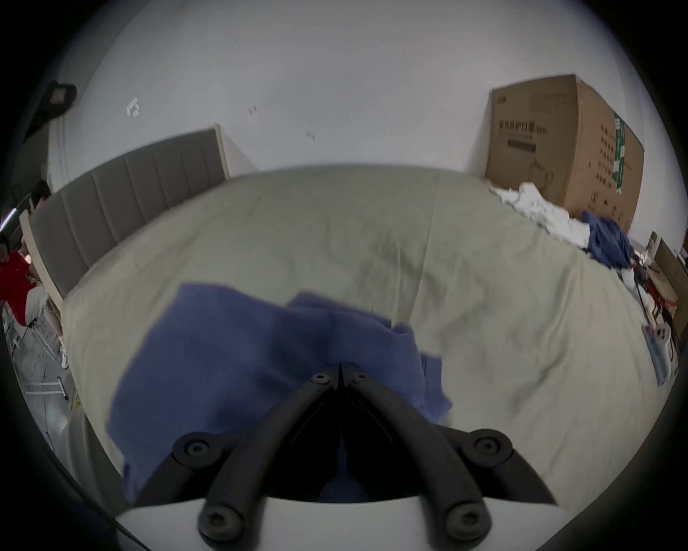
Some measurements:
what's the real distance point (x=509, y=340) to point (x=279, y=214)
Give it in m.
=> 0.414 m.
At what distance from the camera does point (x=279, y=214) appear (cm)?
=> 38.5 cm.
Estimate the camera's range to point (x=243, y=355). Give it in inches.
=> 5.3 in.
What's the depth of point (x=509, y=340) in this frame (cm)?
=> 13.7 cm.
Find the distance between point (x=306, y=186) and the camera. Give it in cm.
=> 56.3 cm.
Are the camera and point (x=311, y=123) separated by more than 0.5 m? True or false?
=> True.
